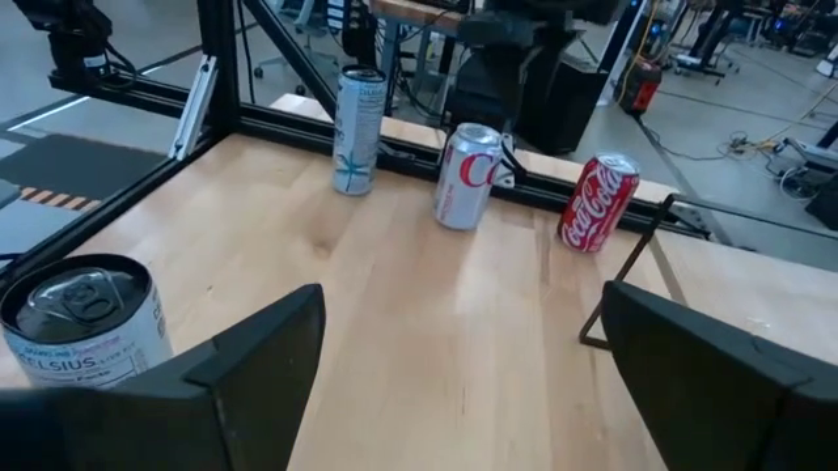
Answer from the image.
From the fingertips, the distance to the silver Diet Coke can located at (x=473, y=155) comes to 388 millimeters.
